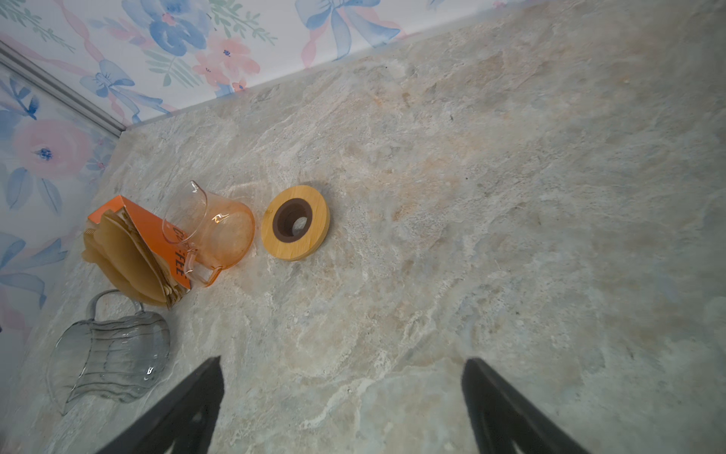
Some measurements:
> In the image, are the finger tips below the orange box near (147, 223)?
Yes.
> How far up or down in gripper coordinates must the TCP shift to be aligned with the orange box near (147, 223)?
Move 0.07m down.
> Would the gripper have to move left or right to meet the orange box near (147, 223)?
Left!
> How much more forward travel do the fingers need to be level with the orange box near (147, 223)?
Close to 0.27m.
